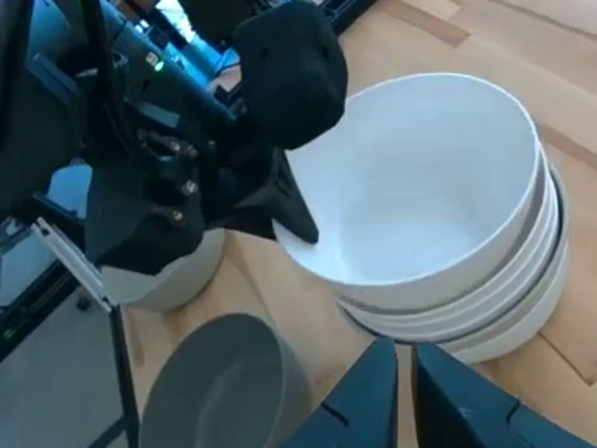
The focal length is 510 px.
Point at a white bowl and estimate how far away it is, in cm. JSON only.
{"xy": [415, 176], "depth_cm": 34.2}
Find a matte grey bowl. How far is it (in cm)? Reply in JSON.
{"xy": [229, 402], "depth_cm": 47.7}
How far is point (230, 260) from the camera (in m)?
0.581
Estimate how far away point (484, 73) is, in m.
0.511
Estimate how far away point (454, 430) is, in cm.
7.8
